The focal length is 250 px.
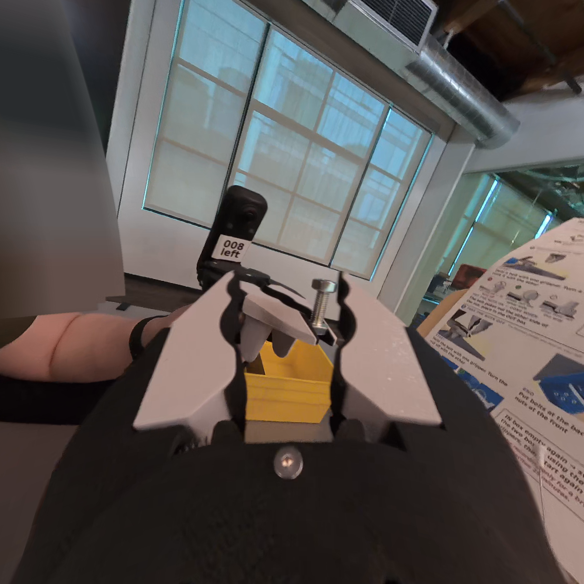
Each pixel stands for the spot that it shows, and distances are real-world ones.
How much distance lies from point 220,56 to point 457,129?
2849mm

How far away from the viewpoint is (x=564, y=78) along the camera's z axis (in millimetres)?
2069

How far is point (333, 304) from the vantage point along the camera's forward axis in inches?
137.09

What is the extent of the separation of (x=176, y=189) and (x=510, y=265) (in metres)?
2.854

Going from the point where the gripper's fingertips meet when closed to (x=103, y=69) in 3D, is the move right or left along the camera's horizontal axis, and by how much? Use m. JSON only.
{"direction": "left", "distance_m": 0.778}

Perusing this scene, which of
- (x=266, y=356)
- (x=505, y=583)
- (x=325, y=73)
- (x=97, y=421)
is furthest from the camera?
(x=325, y=73)

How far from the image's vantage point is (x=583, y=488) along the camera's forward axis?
0.227 metres

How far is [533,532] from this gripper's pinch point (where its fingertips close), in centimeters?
13.1

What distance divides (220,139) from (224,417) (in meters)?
3.029

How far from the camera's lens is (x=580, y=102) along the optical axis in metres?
2.134

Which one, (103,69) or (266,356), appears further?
(103,69)

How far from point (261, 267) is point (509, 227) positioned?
4219mm

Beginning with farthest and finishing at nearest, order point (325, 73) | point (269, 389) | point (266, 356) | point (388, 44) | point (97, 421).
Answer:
point (325, 73), point (388, 44), point (266, 356), point (269, 389), point (97, 421)

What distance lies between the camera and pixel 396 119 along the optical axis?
9.771ft

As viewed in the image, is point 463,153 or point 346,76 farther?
point 463,153

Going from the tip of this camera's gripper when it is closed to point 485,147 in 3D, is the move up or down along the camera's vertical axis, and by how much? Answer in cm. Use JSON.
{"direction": "up", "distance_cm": 164.9}

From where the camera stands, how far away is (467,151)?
2.877m

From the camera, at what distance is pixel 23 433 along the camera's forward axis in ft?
0.967

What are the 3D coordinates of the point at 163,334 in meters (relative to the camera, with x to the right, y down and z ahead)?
(-0.046, 0.015, 0.088)

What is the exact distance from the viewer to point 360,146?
9.749 ft

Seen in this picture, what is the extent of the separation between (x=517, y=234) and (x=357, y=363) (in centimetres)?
570.8

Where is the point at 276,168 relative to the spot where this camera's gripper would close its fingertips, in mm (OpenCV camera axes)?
(-173, -1387, 2628)

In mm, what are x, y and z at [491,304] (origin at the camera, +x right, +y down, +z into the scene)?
(305, 19, 374)

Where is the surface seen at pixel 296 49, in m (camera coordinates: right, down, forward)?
(0.044, -2.446, 2.470)

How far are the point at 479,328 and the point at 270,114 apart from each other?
9.814ft

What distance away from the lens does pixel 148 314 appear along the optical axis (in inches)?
25.23

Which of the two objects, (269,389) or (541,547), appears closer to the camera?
(541,547)
